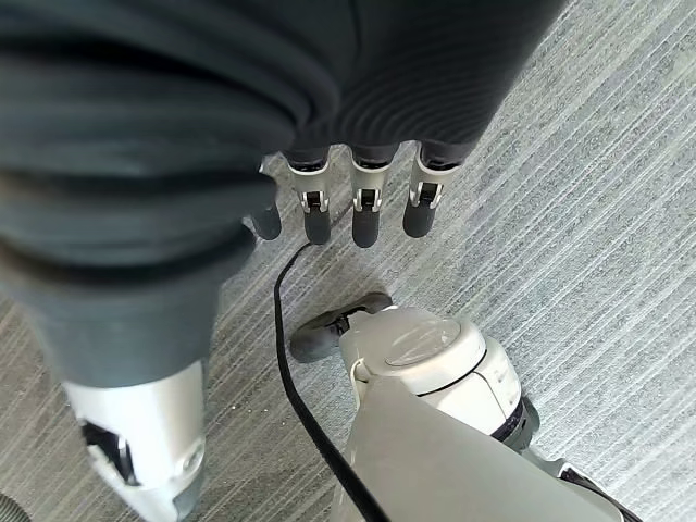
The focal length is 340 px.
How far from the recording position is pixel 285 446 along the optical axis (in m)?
0.607

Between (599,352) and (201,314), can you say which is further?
(599,352)

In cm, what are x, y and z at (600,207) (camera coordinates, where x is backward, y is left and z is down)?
(-52.1, -41.2, -11.1)

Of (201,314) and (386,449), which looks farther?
(386,449)

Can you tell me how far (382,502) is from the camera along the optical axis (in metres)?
0.172

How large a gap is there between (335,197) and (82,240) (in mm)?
508

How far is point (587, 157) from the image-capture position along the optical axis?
0.510 meters

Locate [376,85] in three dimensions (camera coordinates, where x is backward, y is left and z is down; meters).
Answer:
(-0.072, -0.010, -0.041)

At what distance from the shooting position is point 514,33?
6.4 centimetres

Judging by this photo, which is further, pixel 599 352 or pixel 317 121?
pixel 599 352

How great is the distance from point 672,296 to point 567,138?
0.302 meters

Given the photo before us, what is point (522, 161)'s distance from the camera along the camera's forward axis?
51.8cm

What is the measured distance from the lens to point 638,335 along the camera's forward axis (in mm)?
547

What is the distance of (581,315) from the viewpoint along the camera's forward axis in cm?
54.9

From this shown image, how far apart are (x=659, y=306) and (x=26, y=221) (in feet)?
2.454

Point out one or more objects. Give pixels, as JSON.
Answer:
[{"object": "floor", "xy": [608, 271]}]

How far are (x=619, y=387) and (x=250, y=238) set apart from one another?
716mm

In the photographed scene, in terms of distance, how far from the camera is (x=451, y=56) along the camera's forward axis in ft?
0.219
